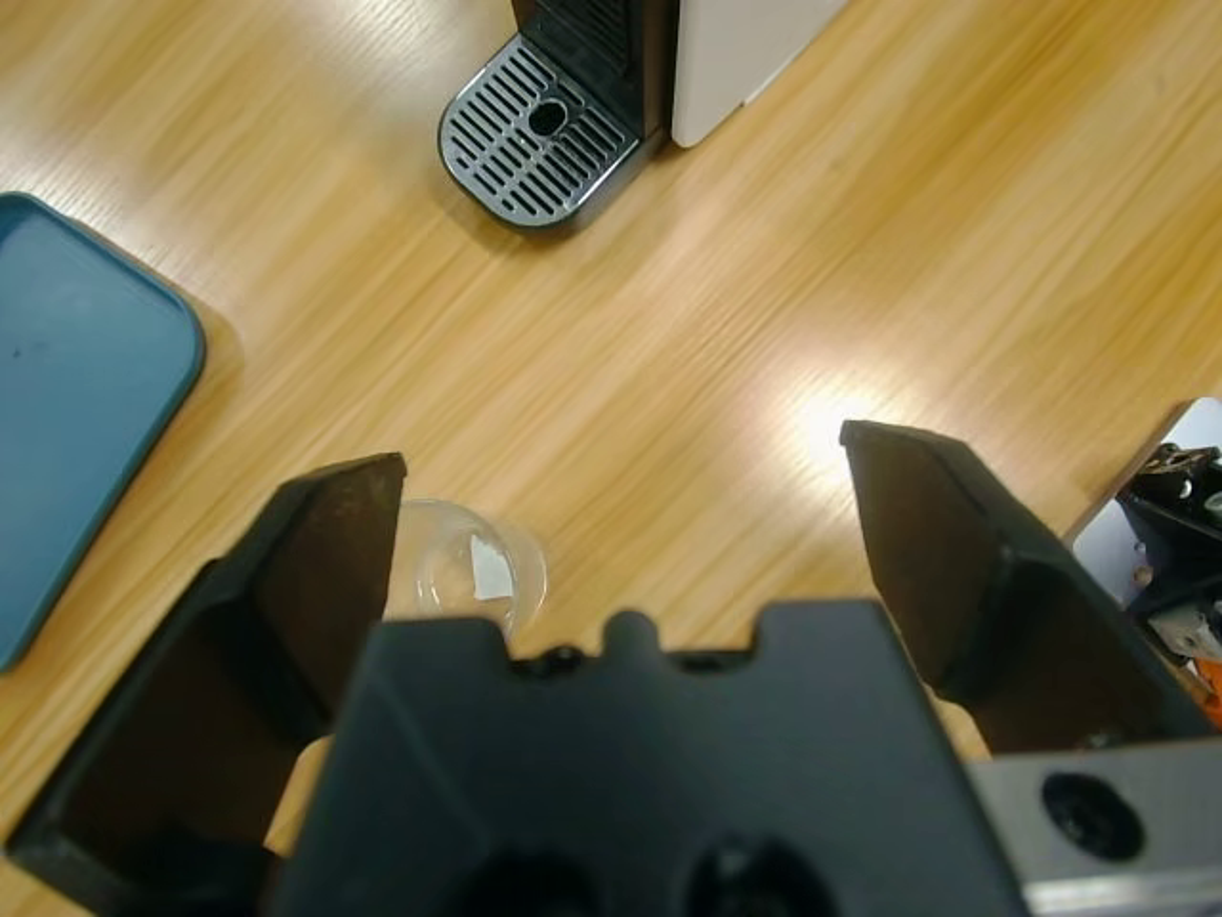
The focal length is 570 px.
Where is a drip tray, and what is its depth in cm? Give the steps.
Pixel: (531, 144)
Opposite edges: (467, 86), (593, 201)
Apparent size = √((593 - 467)² + (201 - 86)²) = 171 px
Actual size ≈ 8.4 cm
Distance from the camera = focal length × actual size / apparent size = 570 × 8.4 / 171 = 28.0 cm
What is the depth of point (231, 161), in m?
0.31
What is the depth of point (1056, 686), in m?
0.07
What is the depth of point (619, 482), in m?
0.29
